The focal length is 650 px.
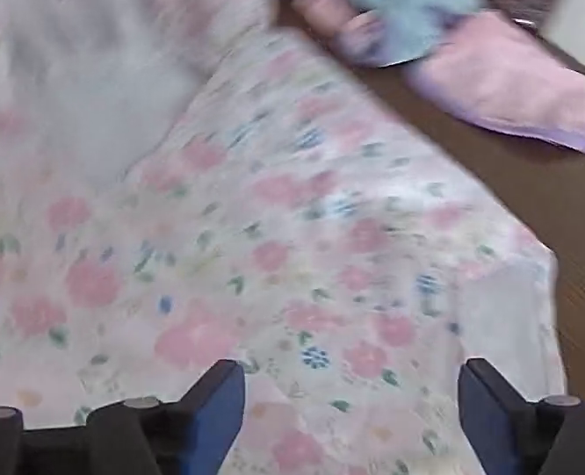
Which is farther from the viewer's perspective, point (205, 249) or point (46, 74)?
point (46, 74)

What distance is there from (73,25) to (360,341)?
222 millimetres

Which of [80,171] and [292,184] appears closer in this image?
[80,171]

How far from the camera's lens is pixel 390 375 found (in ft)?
0.799

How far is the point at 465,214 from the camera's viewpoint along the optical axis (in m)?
0.305

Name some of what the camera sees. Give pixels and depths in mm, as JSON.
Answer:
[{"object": "dress", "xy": [213, 271], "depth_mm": 254}]

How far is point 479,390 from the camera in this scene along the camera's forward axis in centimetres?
11.7

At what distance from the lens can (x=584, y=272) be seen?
338mm

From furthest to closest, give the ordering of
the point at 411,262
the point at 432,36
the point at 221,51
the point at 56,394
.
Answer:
the point at 432,36
the point at 221,51
the point at 411,262
the point at 56,394

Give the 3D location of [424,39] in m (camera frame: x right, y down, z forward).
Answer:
(0.090, -0.137, 0.432)

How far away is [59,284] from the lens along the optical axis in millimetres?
212

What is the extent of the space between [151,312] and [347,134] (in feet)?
0.483

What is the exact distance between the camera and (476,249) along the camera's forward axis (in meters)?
0.299

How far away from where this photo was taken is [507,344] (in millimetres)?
268

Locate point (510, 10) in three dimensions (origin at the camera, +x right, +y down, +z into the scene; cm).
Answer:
(20.5, -21.7, 57.4)

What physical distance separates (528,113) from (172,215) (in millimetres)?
288

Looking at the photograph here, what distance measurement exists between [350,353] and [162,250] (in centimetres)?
8.2

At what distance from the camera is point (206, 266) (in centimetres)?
25.5
